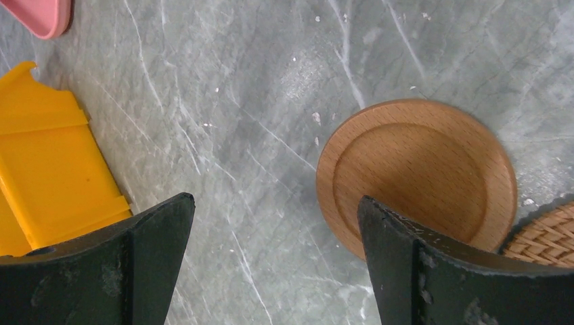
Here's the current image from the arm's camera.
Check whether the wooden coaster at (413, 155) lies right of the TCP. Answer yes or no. Yes
